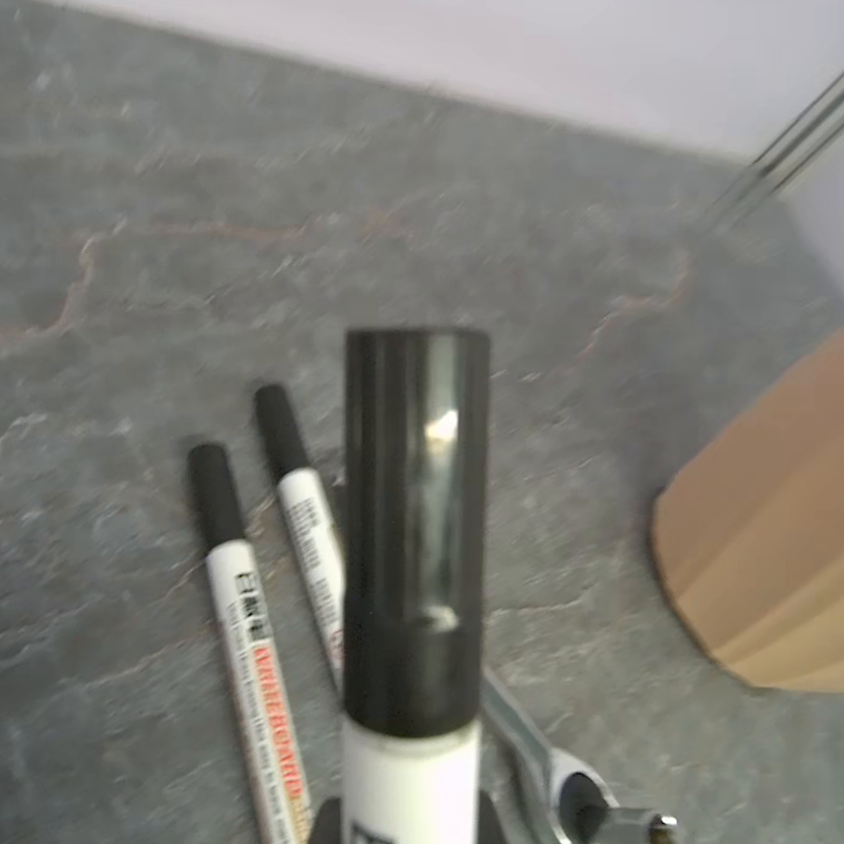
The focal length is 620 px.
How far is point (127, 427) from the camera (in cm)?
20.9
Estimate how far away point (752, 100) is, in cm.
54.9
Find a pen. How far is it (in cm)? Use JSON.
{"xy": [254, 668], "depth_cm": 18.0}
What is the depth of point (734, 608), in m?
0.25
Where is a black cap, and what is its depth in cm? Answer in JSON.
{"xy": [211, 476], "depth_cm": 20.4}
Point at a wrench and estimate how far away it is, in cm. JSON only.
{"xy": [599, 831], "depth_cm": 19.5}
